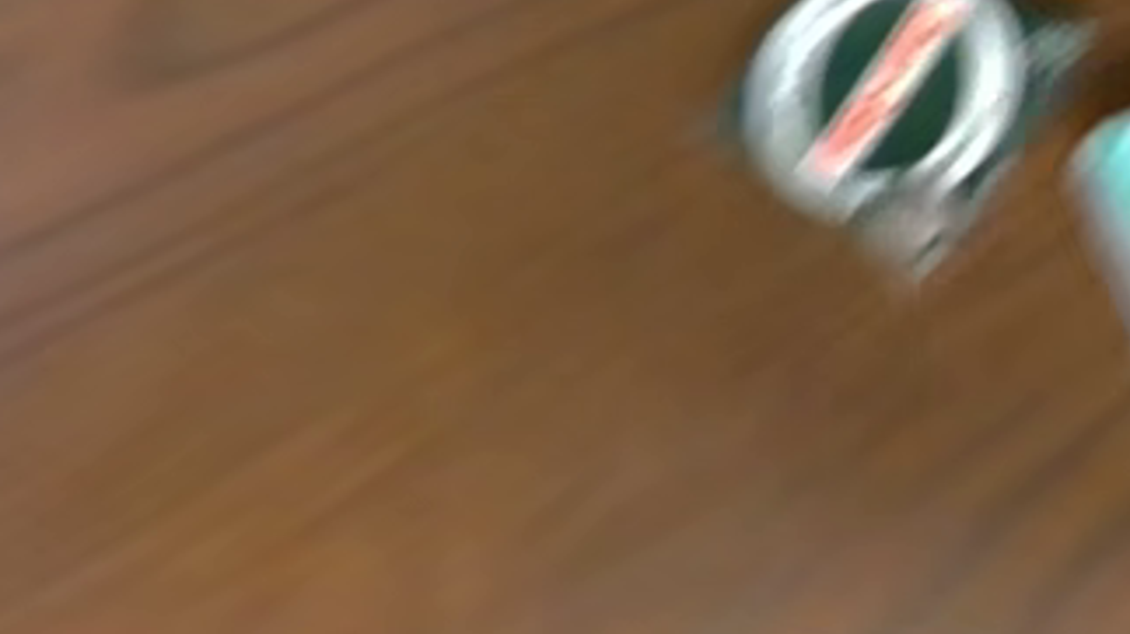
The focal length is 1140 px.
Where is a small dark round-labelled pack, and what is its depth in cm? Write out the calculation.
Pixel: (914, 57)
Opposite edges: (789, 10), (1009, 159)
Span in the image = √((1009 - 789)² + (159 - 10)²) = 266 px
Physical span ≈ 6.3 cm
Depth = focal length · physical span / span in the image = 1140 · 6.3 / 266 = 27.0 cm
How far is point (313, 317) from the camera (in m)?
0.323
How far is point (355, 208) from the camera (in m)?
0.321
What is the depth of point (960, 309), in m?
0.279
